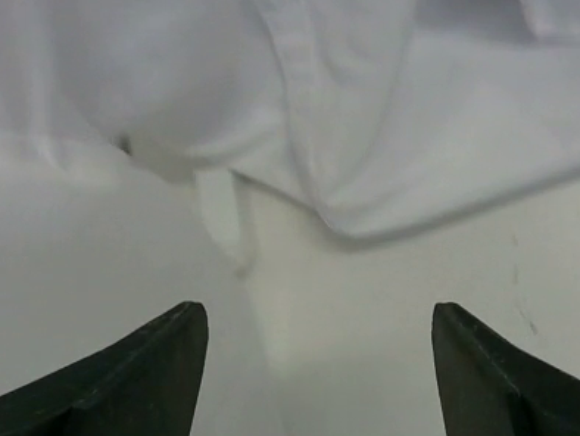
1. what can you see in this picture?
there's some white fabric, a small white tag or strip, a pale surface and two dark gripper fingers.
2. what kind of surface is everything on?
it looks like a plain, pale off-white surface.
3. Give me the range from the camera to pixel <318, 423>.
38.1 centimeters
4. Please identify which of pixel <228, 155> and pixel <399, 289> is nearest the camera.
pixel <399, 289>
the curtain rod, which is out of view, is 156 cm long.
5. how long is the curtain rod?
the curtain rod is 156 cm long.
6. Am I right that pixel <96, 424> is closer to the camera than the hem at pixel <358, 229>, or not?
yes
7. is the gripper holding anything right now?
no, its jaws are open with nothing between them.
